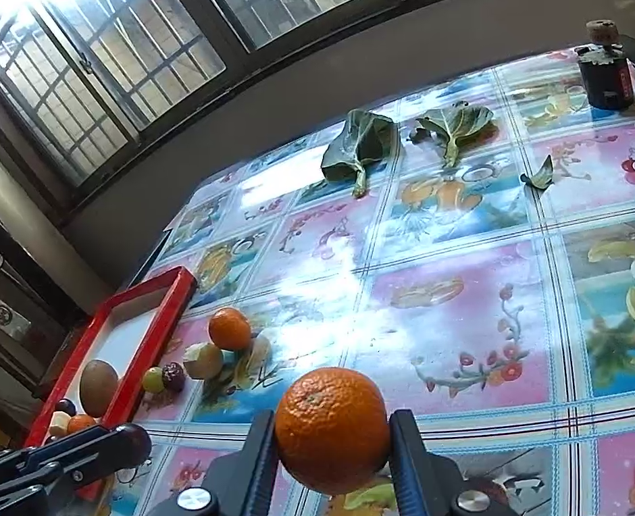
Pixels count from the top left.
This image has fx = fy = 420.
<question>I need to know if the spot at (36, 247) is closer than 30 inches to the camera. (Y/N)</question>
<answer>N</answer>
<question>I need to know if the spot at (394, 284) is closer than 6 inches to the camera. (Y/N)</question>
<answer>N</answer>
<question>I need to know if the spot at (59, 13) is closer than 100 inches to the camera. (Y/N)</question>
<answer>Y</answer>
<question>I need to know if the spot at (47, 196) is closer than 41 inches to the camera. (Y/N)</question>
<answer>N</answer>
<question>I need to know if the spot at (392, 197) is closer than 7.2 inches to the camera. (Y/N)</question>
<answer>N</answer>
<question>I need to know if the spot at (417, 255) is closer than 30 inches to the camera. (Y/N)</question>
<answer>Y</answer>
